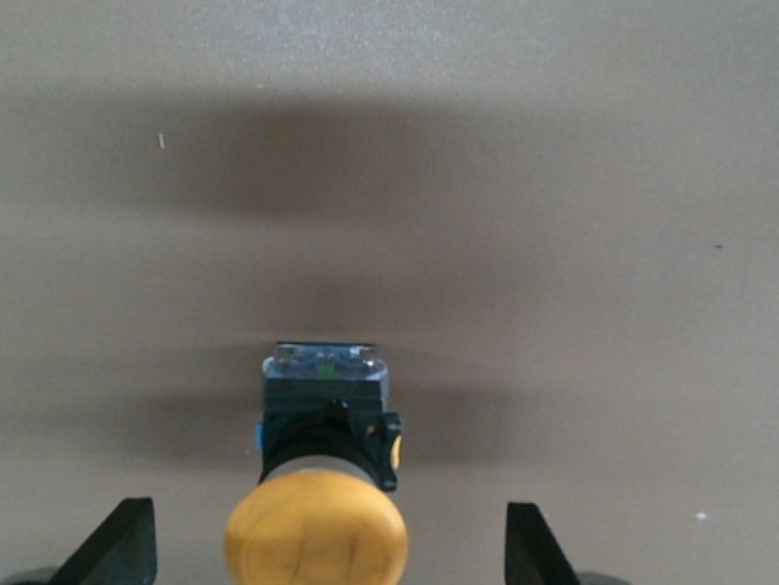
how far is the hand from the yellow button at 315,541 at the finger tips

46 millimeters

